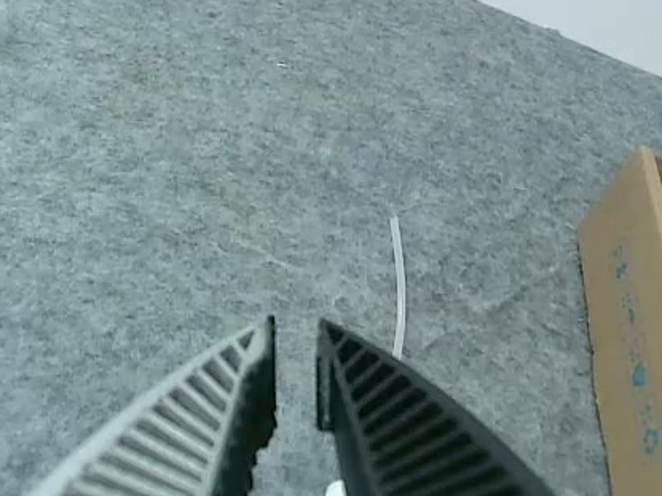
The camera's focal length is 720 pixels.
closest to lens, the spot at (380, 366) or the spot at (91, 420) ... spot at (380, 366)
the spot at (163, 136) camera distance (mm) ... 307
3D dist the spot at (163, 136) to the spot at (225, 13) (mm) ... 100
depth at the spot at (622, 385) (mm) ... 270
front-most of the spot at (225, 13), the spot at (184, 442) ... spot at (184, 442)
the spot at (413, 310) camera distance (mm) ... 287
measured distance the spot at (91, 420) to the spot at (622, 385) (mm) ... 189
